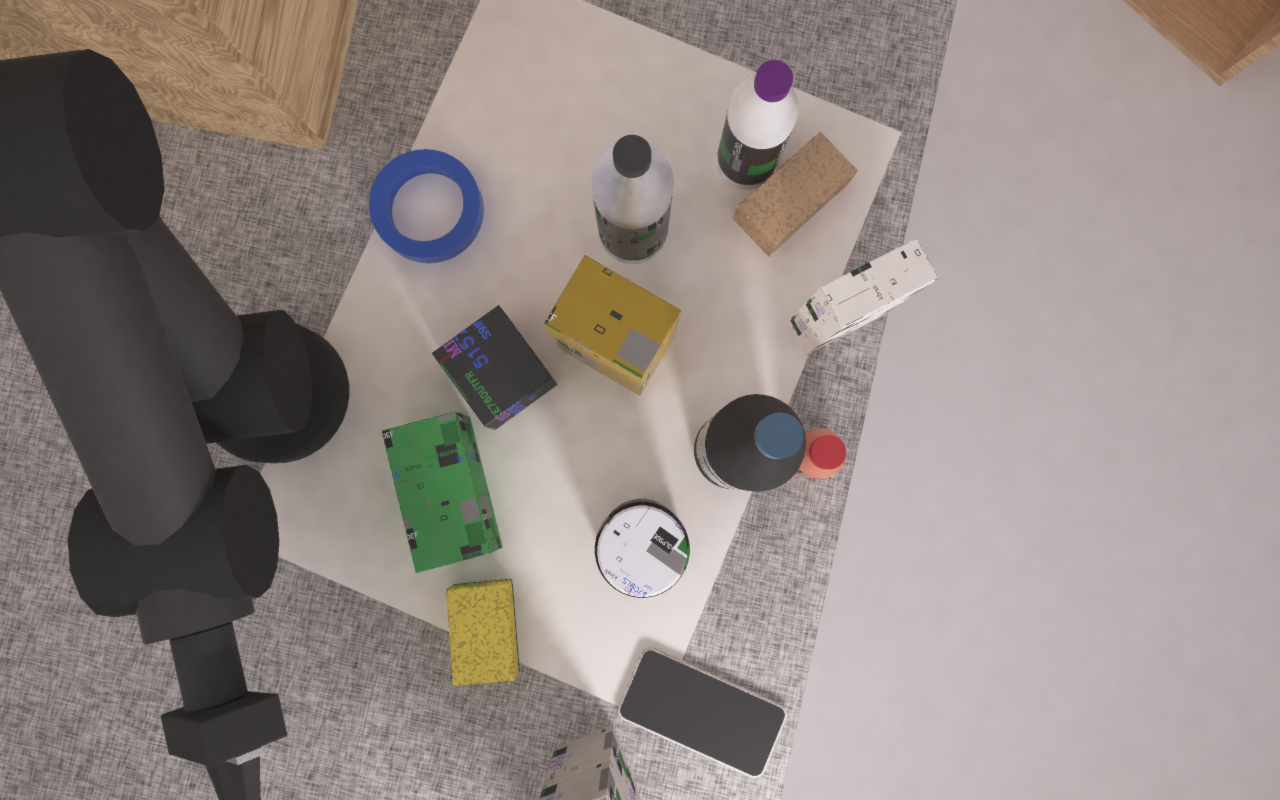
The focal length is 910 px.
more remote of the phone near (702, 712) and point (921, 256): the phone near (702, 712)
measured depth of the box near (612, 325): 0.748 m
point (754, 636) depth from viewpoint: 0.877 m
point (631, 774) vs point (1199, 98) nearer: point (631, 774)
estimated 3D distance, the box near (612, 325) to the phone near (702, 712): 0.385 m
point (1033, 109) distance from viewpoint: 1.685 m
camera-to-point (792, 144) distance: 0.920 m
